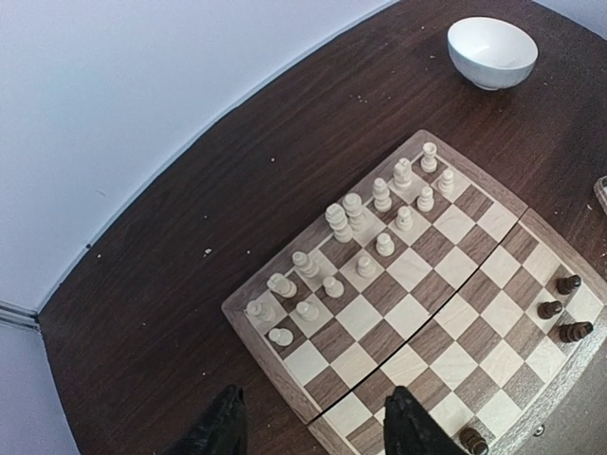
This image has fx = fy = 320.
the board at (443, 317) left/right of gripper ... Right.
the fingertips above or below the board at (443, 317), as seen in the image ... Below.
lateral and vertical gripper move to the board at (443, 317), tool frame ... 0.108 metres right; 0.077 metres down.
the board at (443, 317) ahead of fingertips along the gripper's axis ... 0.137 metres.
